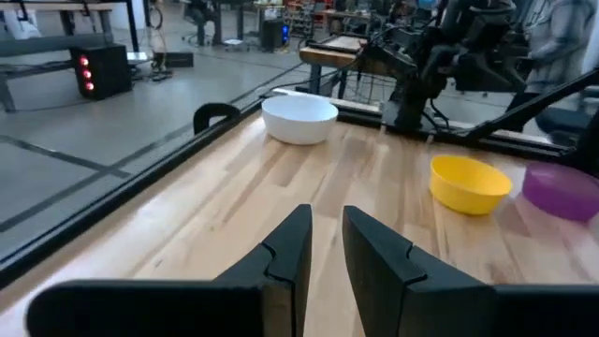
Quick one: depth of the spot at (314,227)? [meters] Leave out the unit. 0.40
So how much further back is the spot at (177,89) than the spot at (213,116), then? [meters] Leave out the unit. 2.95
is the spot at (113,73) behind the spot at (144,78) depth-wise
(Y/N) N
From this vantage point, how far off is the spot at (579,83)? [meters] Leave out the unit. 0.58
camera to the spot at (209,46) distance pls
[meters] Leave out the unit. 5.60
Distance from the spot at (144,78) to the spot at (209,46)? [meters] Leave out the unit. 2.12
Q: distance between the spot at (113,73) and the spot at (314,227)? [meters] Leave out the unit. 3.66
